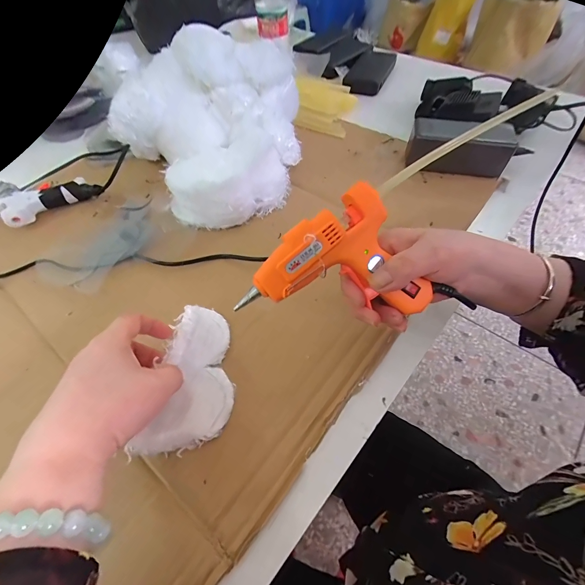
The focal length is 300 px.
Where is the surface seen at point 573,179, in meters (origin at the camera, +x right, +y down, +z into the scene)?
(1.499, -0.602, 1.610)

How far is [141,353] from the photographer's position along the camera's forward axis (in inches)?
10.64

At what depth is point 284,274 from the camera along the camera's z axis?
0.698 ft

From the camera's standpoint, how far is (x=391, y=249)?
24.0cm

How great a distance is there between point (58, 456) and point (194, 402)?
0.374ft

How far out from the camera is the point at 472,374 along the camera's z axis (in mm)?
1065

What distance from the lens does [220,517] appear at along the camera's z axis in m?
0.221

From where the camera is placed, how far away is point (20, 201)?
40.3cm

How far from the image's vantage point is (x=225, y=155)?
39.3 centimetres

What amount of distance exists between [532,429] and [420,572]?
1003mm

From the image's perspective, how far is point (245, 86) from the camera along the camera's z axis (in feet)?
1.409

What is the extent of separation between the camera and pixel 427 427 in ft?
3.203

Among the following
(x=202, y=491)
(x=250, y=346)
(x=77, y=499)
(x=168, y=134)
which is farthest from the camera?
(x=168, y=134)

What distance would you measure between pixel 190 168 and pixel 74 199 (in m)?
0.188

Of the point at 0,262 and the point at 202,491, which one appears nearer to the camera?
the point at 202,491

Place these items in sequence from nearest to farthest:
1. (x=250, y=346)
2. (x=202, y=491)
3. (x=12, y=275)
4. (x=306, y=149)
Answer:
1. (x=202, y=491)
2. (x=250, y=346)
3. (x=12, y=275)
4. (x=306, y=149)

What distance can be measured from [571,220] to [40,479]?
206.4 centimetres

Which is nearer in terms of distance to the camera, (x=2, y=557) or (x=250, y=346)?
(x=2, y=557)

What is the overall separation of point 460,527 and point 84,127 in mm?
810

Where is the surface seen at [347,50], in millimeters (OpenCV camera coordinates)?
(161, -704, 879)

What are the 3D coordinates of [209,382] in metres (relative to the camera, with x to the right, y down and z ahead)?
(-0.075, 0.081, 0.272)

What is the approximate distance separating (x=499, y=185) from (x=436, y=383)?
80.7cm

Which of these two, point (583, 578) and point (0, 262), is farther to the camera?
point (0, 262)
